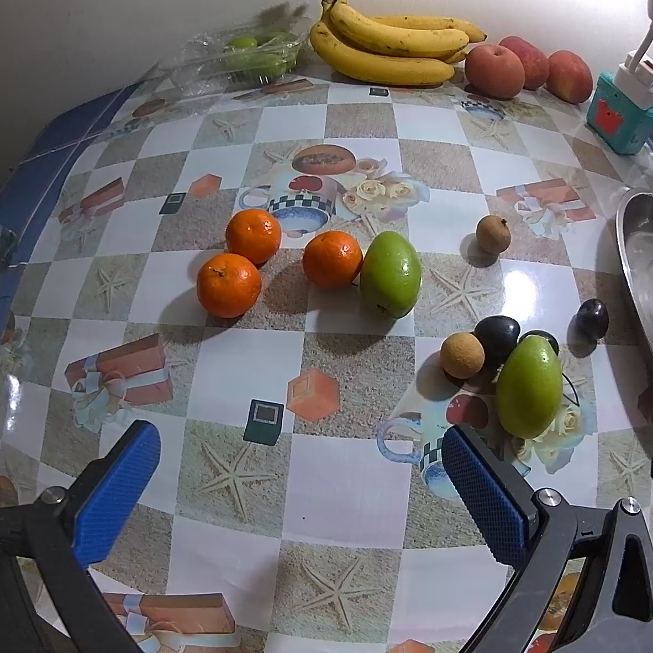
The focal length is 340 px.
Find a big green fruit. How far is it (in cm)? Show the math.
Position in the image: (391, 267)
Edges: (363, 262), (420, 285)
Span in the image = √((420 − 363)² + (285 − 262)²) = 61 px
Real span ≈ 3.4 cm
Distance from the camera = focal length × real span ÷ span in the image = 340 × 3.4 ÷ 61 = 19.0 cm
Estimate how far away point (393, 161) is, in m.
0.249
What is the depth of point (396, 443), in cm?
16.9
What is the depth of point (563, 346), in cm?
17.2
